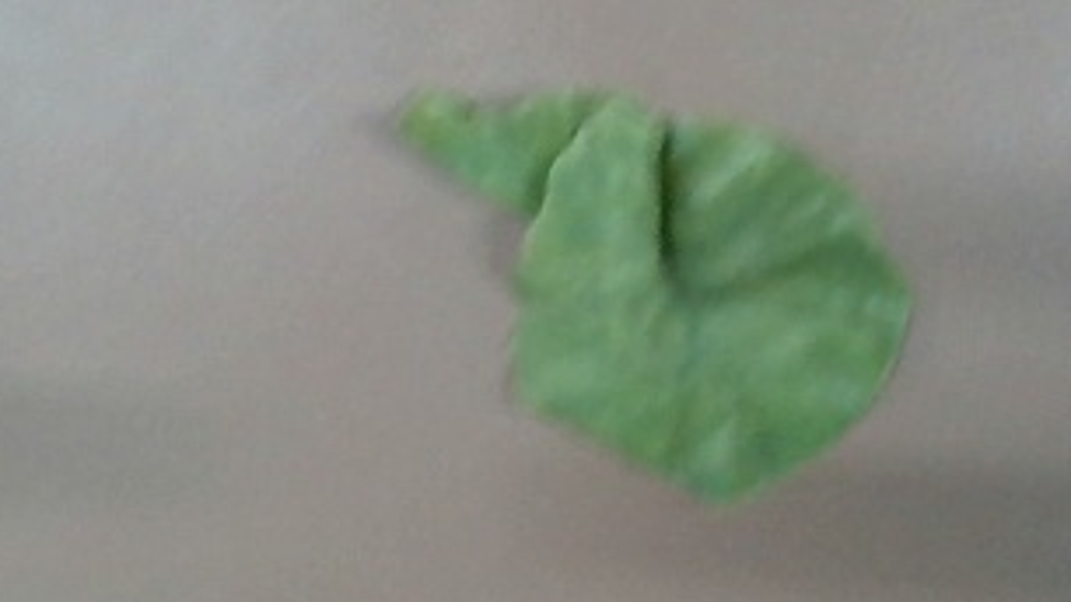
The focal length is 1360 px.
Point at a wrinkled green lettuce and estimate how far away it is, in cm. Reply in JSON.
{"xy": [712, 288], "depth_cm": 37.7}
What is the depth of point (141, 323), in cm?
38.5
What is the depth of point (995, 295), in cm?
37.8
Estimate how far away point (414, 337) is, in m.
0.384
